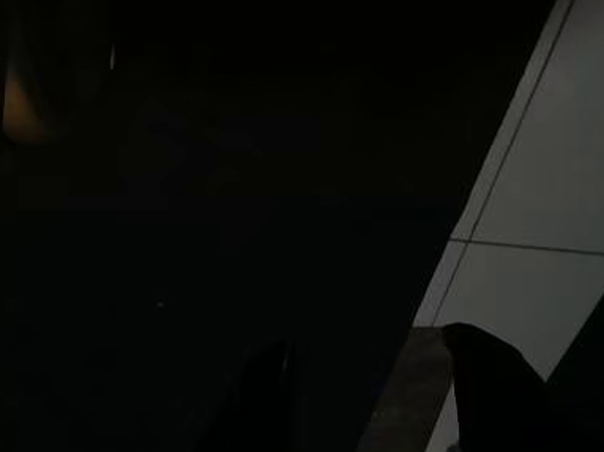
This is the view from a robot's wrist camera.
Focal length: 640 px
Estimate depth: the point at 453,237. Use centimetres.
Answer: 69.8 centimetres, roughly.
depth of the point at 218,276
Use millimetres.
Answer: The depth is 649 millimetres.
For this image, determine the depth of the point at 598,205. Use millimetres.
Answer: The point at 598,205 sits about 713 millimetres away.
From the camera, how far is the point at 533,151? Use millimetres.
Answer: Its depth is about 656 millimetres.
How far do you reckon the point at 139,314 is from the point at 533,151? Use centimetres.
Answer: It's about 43.9 centimetres.
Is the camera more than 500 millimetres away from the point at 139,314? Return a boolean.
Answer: true
